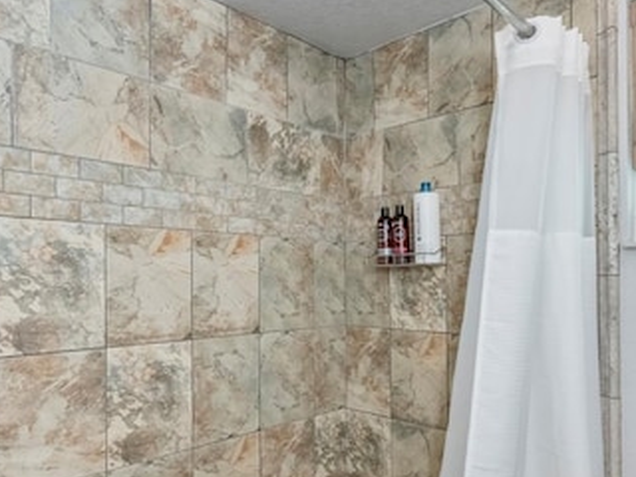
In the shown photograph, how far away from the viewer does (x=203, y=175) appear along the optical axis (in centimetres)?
149

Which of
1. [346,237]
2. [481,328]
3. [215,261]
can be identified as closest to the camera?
[481,328]

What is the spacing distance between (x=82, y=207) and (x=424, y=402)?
42.0 inches

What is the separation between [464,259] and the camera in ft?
4.95

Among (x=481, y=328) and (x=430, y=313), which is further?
(x=430, y=313)

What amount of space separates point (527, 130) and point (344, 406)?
3.54ft

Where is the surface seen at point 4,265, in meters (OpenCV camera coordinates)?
(-0.63, 0.06, 1.15)

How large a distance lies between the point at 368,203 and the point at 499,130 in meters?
0.64

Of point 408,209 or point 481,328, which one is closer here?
point 481,328

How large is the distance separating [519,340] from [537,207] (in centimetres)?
29

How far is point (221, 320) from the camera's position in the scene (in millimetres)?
1479

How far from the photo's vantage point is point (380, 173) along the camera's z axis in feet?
5.78

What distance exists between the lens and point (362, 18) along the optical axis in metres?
1.63

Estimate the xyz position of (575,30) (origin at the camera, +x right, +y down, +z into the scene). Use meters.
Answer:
(0.59, -0.46, 1.18)

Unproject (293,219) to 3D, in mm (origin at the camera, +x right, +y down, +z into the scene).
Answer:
(-67, -51, 1682)

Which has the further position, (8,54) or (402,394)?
(402,394)

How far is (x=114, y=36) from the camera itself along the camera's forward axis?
1.36 meters

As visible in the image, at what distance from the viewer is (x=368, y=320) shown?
1725 mm

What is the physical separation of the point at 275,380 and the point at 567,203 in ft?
3.16

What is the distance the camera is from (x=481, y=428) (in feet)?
3.50

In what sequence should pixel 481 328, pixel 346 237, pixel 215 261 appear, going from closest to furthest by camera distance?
pixel 481 328 < pixel 215 261 < pixel 346 237

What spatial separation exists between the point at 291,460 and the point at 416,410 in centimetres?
42

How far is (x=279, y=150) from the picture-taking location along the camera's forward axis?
65.9 inches
